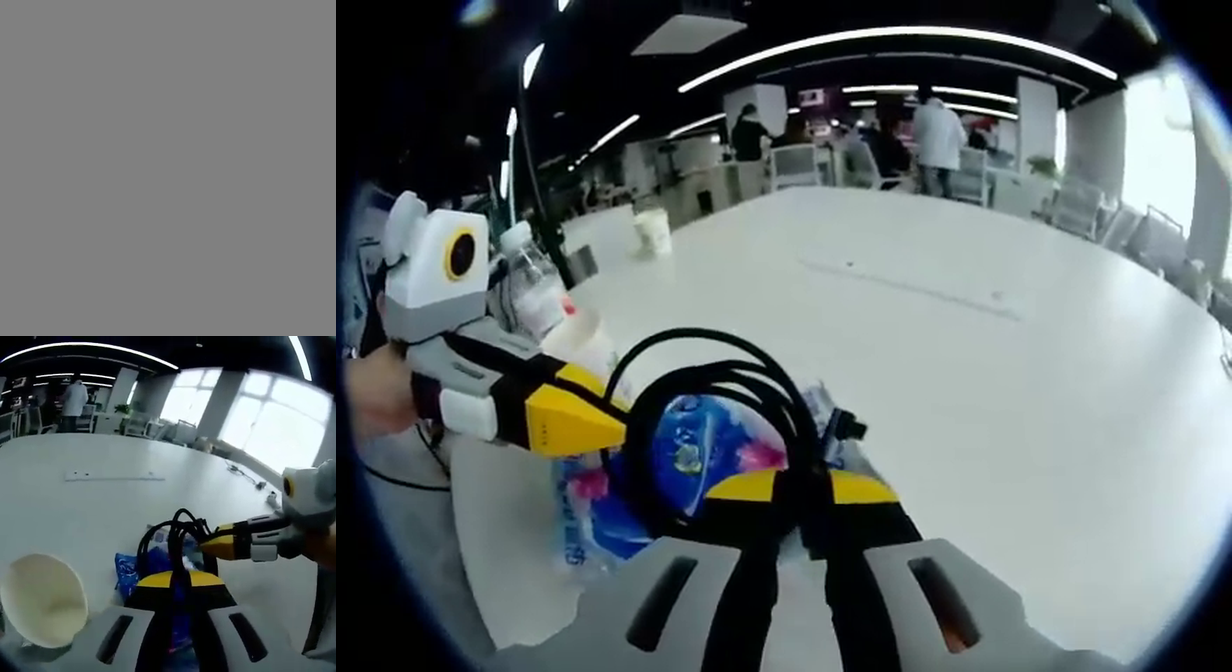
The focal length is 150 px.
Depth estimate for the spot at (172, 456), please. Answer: 74.7 centimeters
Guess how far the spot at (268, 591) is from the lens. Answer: 19.9 centimeters
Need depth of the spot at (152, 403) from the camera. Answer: 402.5 centimeters
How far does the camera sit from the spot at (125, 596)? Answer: 13.1 centimeters
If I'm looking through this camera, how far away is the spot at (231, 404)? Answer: 216.9 centimeters
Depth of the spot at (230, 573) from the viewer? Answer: 22.2 centimeters
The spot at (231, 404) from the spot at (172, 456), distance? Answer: 246.8 centimeters
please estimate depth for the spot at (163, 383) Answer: 356.4 centimeters
